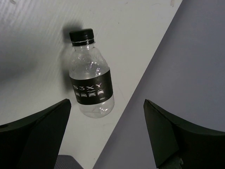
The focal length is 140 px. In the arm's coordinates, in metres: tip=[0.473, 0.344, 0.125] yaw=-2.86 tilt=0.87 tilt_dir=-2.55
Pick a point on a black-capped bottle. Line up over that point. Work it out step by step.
Black-capped bottle: at (90, 82)
Where the gripper would land: (71, 78)
Error right in the image ≈ 0.013 m
Error up in the image ≈ -0.003 m
Image right, in the arm's axes = (cos(yaw), sin(yaw)) = (cos(-2.86), sin(-2.86)) = (-0.961, -0.278)
Image up, in the arm's axes = (-sin(yaw), cos(yaw)) = (0.278, -0.961)
Move = error right × image right + error up × image up = 0.013 × (-0.961, -0.278) + (-0.003) × (0.278, -0.961) = (-0.013, -0.001) m
New position = tip + move = (0.473, 0.344) + (-0.013, -0.001) = (0.460, 0.343) m
Length of the move = √((-0.013)² + (-0.001)²) = 0.013 m
Lined up before the move (within 0.02 m)? 0.013 < 0.02, so yes
